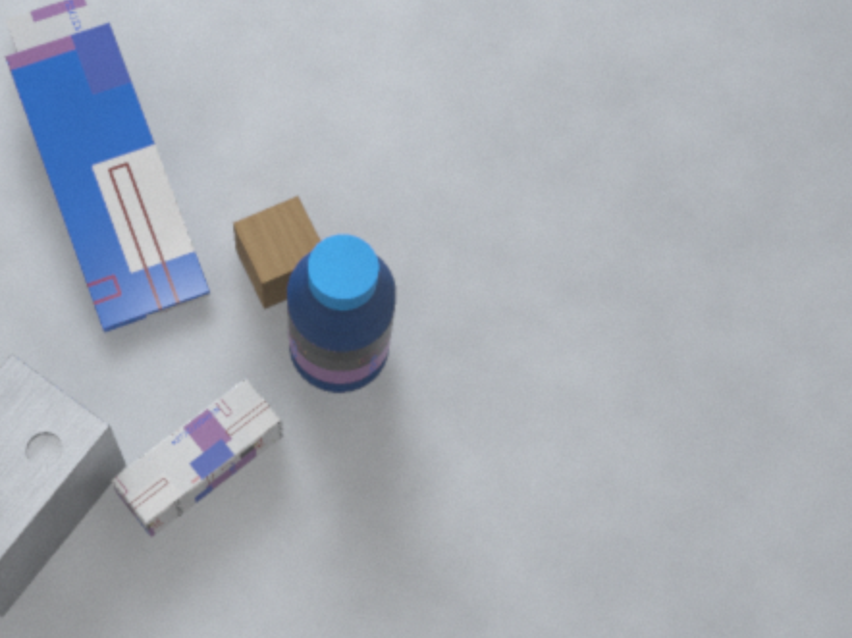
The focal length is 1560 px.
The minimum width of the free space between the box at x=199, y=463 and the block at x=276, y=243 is 0.044m.
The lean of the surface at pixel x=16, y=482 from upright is 90°.
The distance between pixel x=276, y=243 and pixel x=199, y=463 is 0.111m.
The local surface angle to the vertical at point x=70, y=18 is 90°.
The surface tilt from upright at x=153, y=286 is 81°.
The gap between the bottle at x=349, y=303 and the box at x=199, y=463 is 0.026m.
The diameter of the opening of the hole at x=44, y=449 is 0.016m.
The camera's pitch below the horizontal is 69°.
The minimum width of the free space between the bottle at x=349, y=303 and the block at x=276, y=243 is 0.008m.
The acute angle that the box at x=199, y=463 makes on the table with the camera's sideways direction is 40°.
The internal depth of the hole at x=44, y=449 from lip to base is 0.003m.
